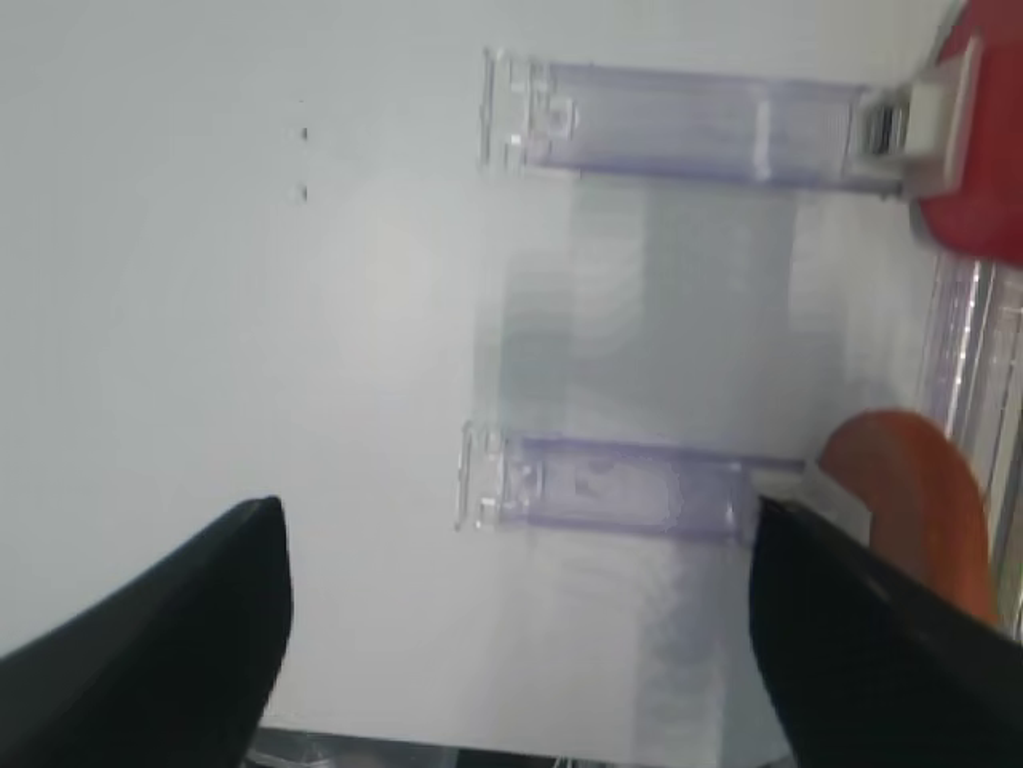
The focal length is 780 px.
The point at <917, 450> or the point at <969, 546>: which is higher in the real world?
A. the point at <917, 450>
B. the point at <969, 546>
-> B. the point at <969, 546>
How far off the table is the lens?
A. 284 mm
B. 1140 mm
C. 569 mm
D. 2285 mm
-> A. 284 mm
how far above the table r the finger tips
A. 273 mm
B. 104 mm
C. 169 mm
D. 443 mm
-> C. 169 mm
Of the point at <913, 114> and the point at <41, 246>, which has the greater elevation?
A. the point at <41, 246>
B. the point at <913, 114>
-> B. the point at <913, 114>
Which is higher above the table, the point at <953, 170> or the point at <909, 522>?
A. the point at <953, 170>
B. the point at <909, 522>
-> B. the point at <909, 522>
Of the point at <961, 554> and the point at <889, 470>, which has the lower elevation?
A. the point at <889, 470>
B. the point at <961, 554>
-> A. the point at <889, 470>
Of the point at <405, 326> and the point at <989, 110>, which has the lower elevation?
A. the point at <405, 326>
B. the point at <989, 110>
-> A. the point at <405, 326>
